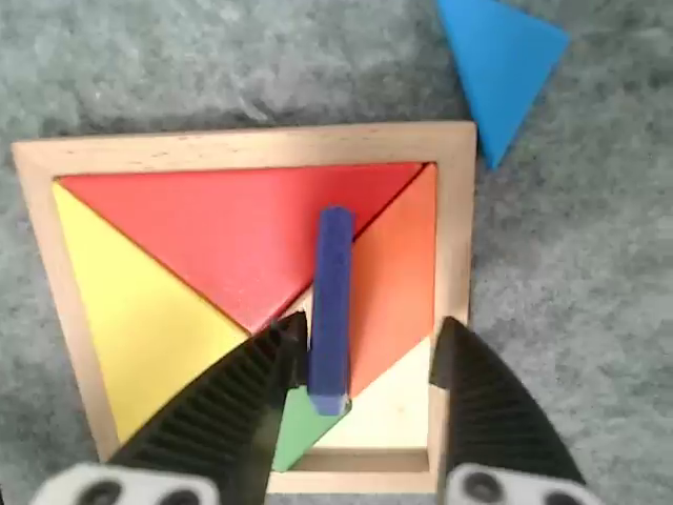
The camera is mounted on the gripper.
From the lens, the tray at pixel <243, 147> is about 12.3 cm away.
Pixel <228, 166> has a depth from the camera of 12.6 cm.
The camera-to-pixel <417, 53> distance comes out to 11.9 cm.
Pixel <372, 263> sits 13.2 cm from the camera.
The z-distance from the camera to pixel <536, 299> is 14.2 cm.
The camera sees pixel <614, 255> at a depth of 13.5 cm.
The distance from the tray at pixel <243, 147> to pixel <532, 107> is 7.4 cm.
